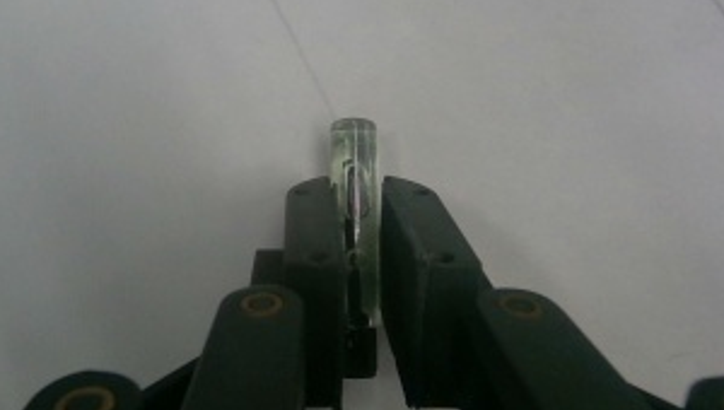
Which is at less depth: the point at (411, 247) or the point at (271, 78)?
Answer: The point at (411, 247)
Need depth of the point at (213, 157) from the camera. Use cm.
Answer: 11.7 centimetres
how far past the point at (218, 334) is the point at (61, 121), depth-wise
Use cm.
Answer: 5.2 centimetres
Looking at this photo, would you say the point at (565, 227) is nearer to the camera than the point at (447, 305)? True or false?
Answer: False
